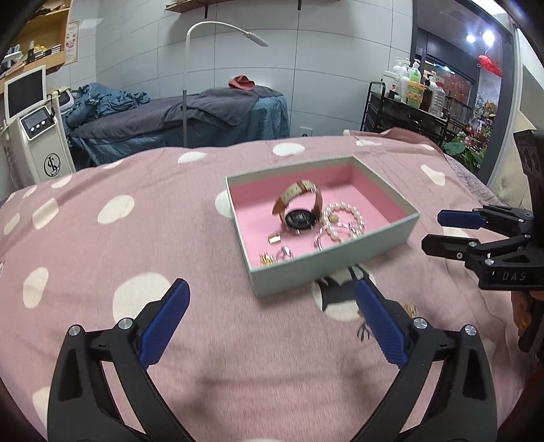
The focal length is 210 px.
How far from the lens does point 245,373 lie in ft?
0.411

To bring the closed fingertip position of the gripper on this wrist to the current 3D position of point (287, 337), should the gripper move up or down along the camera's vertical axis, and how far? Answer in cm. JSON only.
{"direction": "down", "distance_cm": 6.3}

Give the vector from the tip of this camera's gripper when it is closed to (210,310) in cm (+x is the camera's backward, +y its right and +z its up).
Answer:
(-3.6, -5.3, -4.5)

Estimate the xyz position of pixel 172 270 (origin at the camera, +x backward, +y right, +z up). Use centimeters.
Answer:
(-19.3, -10.2, -5.3)

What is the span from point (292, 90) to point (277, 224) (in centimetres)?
125.8

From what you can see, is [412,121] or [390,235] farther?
[412,121]

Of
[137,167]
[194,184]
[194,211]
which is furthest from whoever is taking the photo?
[137,167]

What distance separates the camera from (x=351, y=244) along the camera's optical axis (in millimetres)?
176

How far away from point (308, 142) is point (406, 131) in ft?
1.067

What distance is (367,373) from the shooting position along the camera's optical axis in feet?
0.395

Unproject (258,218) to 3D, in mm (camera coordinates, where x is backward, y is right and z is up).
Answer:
(-268, -16, 2)

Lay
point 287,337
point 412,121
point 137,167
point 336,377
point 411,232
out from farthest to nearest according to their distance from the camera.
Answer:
point 412,121, point 137,167, point 411,232, point 287,337, point 336,377

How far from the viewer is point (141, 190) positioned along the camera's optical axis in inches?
11.80

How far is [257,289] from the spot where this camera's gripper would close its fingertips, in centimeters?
5.1

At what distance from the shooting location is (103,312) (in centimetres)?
14.0

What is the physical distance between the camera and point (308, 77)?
1.096m

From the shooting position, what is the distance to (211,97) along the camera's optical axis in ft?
2.502

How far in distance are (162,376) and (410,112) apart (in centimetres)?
104.9

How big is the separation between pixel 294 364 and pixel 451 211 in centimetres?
21.0

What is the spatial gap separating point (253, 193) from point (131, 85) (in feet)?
6.948

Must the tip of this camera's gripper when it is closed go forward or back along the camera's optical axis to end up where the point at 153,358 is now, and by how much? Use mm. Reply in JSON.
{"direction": "back", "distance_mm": 72}

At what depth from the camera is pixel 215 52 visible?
1.101 metres

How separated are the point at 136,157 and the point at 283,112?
85.9 centimetres

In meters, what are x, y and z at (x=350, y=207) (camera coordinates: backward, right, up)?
(-0.269, 0.107, 0.017)

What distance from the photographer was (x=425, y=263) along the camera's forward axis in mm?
196

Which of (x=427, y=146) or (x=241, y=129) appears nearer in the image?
(x=427, y=146)
